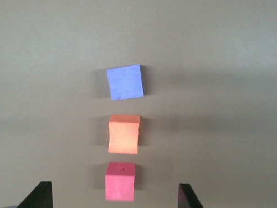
in-plane offset from the gripper's centerline to the purple-blue cube seen at (125, 82): right 0.3 cm / up 10.0 cm
delta to the orange block seen at (124, 134) (gripper frame): right 0.1 cm / up 0.2 cm / forward 25.7 cm
tool tip to the purple-blue cube seen at (125, 82) along axis: 24.1 cm
the pinkish-red cube seen at (119, 182) approach depth from the fingertips: 27.4 cm
